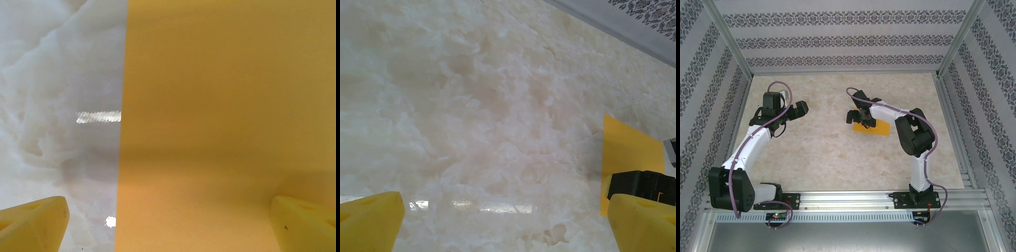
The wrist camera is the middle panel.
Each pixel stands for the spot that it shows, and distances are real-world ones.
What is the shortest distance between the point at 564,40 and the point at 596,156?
0.761 feet

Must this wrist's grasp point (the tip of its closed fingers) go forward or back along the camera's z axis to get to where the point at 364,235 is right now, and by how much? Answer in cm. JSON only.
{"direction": "back", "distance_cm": 2.4}

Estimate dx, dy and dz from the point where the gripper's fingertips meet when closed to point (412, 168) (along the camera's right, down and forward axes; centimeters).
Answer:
(-10.6, 1.2, 14.0)

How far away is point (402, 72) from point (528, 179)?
21.9 cm

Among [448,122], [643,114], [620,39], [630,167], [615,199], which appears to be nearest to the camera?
[615,199]

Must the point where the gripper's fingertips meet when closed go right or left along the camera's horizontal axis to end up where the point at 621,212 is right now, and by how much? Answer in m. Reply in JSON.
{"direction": "right", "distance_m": 0.047}

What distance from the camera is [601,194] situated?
348mm

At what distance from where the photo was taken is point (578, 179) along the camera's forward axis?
1.096 ft

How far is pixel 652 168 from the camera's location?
1.404 feet

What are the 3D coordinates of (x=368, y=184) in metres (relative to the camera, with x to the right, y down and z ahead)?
(-0.142, 0.059, 0.213)

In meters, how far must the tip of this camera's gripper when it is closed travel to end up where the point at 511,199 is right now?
0.19

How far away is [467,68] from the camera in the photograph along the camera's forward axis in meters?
0.30

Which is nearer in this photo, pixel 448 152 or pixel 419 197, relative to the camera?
pixel 419 197

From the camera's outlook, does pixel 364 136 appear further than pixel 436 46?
No

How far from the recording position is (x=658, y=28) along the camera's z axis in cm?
51.4

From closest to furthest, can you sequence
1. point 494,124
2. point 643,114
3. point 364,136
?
point 364,136 < point 494,124 < point 643,114

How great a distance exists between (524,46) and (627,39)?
35.6 cm

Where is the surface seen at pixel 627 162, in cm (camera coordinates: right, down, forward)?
(24.0, 6.7, 39.9)

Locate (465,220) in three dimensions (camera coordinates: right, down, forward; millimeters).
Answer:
(-47, 110, 245)

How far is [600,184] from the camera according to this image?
13.90 inches

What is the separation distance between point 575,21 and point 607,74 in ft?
0.43

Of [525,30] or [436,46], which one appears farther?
[525,30]

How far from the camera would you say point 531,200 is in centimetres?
28.9

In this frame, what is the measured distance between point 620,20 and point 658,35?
0.448 feet

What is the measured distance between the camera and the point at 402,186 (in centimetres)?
22.5

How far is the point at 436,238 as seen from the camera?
8.95 inches

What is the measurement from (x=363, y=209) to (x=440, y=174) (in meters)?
0.18
